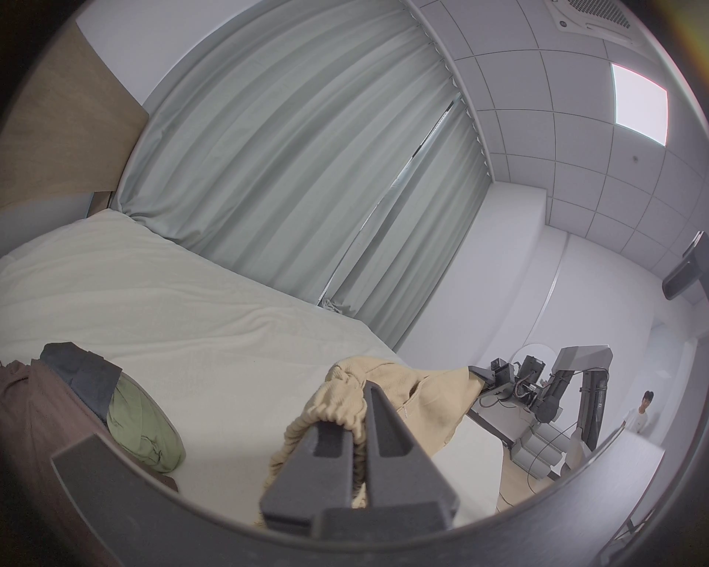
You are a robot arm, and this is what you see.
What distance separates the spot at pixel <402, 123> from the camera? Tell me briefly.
It's 116.3 centimetres away.
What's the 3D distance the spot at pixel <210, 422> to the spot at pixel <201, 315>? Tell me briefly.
Around 34.9 centimetres.
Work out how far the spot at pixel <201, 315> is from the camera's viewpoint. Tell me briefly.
47.7 centimetres from the camera.
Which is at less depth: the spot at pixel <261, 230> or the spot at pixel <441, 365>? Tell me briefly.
The spot at pixel <261, 230> is closer.
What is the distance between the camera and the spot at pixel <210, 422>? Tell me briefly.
23.9 centimetres or so.
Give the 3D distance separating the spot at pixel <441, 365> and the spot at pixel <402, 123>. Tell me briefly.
Around 240.4 centimetres.
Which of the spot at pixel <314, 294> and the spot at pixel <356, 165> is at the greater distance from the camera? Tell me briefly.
The spot at pixel <314, 294> is the more distant one.
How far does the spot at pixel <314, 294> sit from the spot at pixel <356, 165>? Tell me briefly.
My estimate is 94.0 centimetres.
